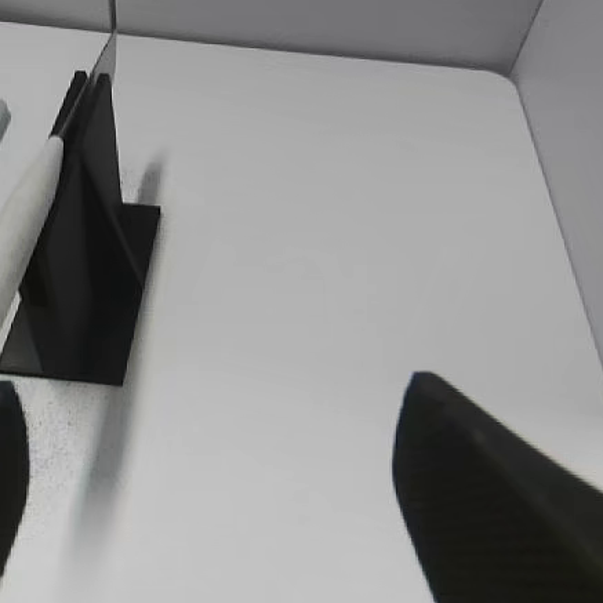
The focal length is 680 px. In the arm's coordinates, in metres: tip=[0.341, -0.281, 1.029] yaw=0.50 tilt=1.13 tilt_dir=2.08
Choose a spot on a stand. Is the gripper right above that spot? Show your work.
Stand: at (90, 282)
Spot straight below the gripper: below the picture
Error right in the picture ≈ -0.075 m
Error up in the picture ≈ 0.214 m
Picture right, in the arm's axes = (cos(yaw), sin(yaw)) = (cos(0.50), sin(0.50)) = (0.878, 0.479)
Picture up, in the arm's axes = (-sin(yaw), cos(yaw)) = (-0.479, 0.878)
Move = error right × picture right + error up × picture up = -0.075 × (0.878, 0.479) + 0.214 × (-0.479, 0.878) = (-0.168, 0.152) m
Target = tip + move = (0.341, -0.281) + (-0.168, 0.152) = (0.173, -0.129) m
Distance to move = √((-0.168)² + 0.152²) = 0.227 m
Lined up (within 0.02 m)? 0.227 ≥ 0.02, so no
